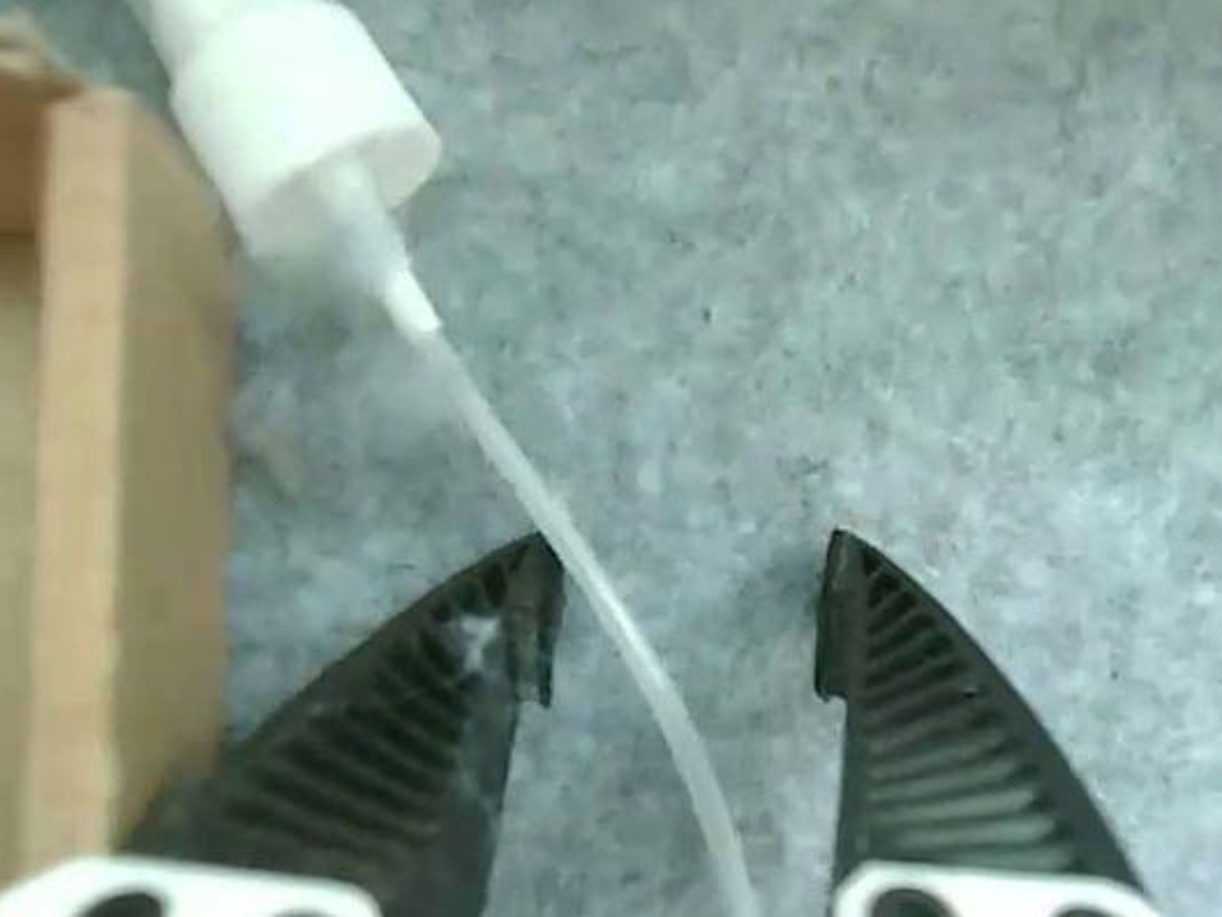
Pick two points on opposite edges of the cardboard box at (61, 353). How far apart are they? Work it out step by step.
Real size ≈ 5.9 cm
Edges: (61, 68), (61, 858)
Size in the image = 858 − 68 = 790 px
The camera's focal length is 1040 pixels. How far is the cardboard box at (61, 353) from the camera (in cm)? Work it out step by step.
Distance = focal length × real size / size in the image = 1040 × 5.9 / 790 = 7.8 cm
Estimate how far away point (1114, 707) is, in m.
0.131
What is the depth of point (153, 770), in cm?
8.6
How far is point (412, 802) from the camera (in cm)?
8.4
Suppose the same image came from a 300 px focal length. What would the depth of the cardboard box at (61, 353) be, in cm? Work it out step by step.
Distance = focal length × real size / size in the image = 300 × 5.9 / 790 = 2.2 cm
